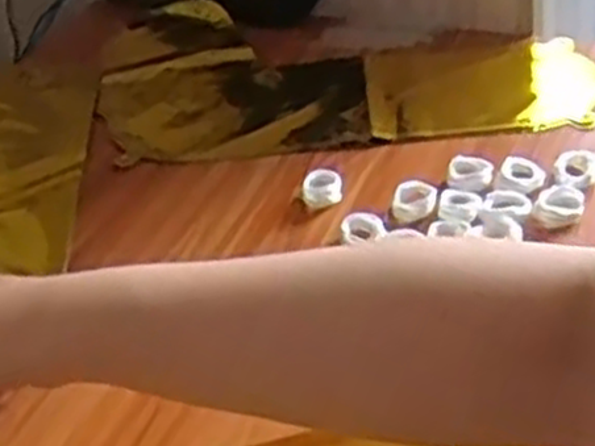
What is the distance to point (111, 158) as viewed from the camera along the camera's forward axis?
0.72 meters

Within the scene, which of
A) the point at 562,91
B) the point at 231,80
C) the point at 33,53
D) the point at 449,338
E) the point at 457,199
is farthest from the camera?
the point at 33,53

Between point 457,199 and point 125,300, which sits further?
point 457,199

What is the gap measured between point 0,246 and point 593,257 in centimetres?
39.5

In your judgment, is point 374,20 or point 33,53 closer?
point 374,20

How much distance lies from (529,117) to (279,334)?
0.36 m

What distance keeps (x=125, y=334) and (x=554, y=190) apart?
0.30 meters

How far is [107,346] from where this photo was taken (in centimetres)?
42.9

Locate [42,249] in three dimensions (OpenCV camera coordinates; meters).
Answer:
(-0.160, 0.016, 0.655)

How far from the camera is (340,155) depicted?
2.264 feet

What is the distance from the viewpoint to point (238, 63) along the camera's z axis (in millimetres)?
800

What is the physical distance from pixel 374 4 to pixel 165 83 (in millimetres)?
189

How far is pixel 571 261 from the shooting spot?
405mm

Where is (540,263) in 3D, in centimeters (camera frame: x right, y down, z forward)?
(9.7, 1.6, 40.0)

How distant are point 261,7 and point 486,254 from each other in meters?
0.49

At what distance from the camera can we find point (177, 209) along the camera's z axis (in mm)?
670

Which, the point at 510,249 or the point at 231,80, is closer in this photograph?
the point at 510,249

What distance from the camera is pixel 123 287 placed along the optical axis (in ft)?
1.37

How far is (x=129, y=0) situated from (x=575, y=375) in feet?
2.02

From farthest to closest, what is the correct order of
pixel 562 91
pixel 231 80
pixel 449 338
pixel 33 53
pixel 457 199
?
pixel 33 53 → pixel 231 80 → pixel 562 91 → pixel 457 199 → pixel 449 338

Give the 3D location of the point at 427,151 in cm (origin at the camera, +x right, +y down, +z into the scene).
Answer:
(8.8, -4.8, 67.8)

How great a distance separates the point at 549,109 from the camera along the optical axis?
0.71 m

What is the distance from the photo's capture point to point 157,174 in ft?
2.29
